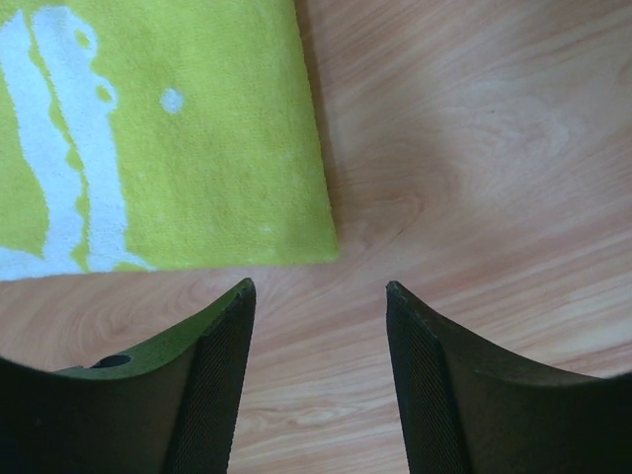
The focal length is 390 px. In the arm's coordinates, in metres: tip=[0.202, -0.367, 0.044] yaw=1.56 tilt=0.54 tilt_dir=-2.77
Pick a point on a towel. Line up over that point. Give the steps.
Towel: at (161, 148)
Spot straight below the gripper: (336, 258)
Gap right in the picture ≈ -0.073 m
Gap up in the picture ≈ 0.050 m
Picture right, in the arm's axes = (cos(yaw), sin(yaw)) = (cos(1.56), sin(1.56)) = (0.011, 1.000)
Picture up, in the arm's axes = (-sin(yaw), cos(yaw)) = (-1.000, 0.011)
Move = gap right * picture right + gap up * picture up = -0.073 * (0.011, 1.000) + 0.050 * (-1.000, 0.011) = (-0.051, -0.072) m
Target = tip + move = (0.202, -0.367) + (-0.051, -0.072) = (0.151, -0.439) m
Length of the move = sqrt((-0.051)^2 + (-0.072)^2) = 0.088 m
Lined up before the move (within 0.02 m)? 0.088 >= 0.02, so no
